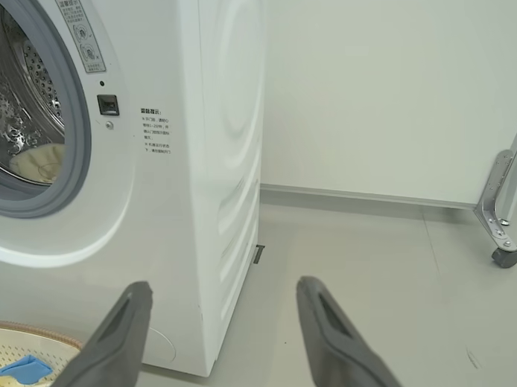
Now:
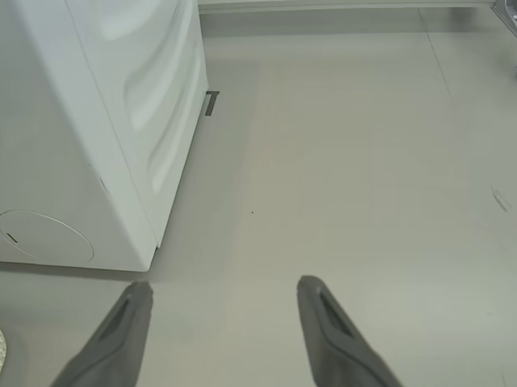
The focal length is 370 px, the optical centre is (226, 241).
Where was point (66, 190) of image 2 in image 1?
[178, 316]
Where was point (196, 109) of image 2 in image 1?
[249, 258]
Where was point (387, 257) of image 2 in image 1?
out of view
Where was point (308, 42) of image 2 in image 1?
[333, 216]
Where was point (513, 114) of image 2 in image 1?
[486, 295]
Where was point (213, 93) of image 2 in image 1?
[260, 246]
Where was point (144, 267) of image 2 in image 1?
[206, 373]
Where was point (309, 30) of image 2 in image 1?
[335, 207]
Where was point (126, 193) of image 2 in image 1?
[210, 322]
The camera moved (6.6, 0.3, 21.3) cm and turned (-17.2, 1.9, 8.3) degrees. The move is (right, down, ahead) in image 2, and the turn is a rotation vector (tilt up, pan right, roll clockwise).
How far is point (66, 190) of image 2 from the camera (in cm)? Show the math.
Same point in image 1: (178, 316)
Lens distortion: small
Without the rotation = (178, 316) rotated by (17.2, -1.9, -8.3) degrees = (170, 211)
Shift in x = 170 - 66 = 104 px
Pixels from centre = 170 - 226 = -56 px
Depth = (focal length × move right - pixels from centre × move ahead) / shift = (370 × 6.6 - (-56) × 21.3) / 104 = (2442 - (-1192.8)) / 104 = 3634.8 / 104 = 35.0 cm
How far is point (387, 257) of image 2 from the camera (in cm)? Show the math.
Same point in image 1: out of view, so can't triangulate
Depth by eye ≈ 47.0 cm
